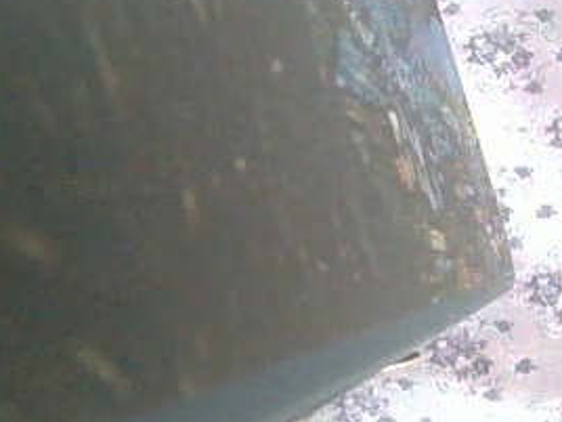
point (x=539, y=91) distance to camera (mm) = 648
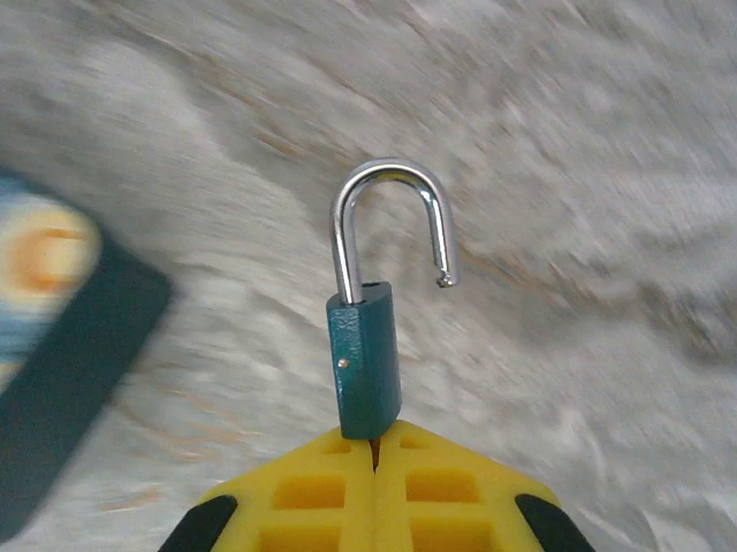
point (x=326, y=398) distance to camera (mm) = 200
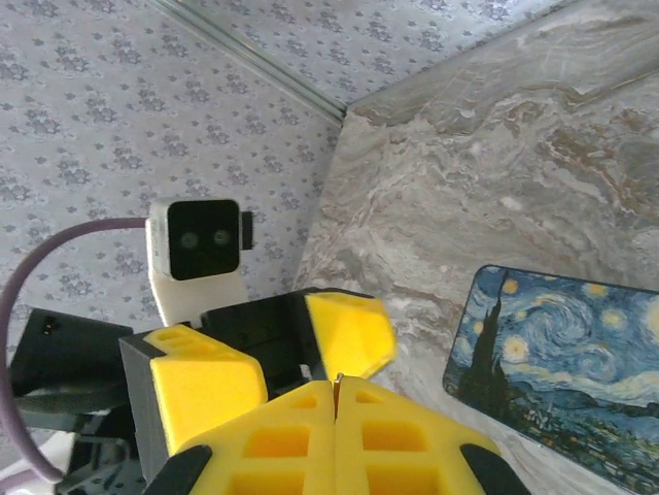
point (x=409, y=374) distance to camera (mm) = 508
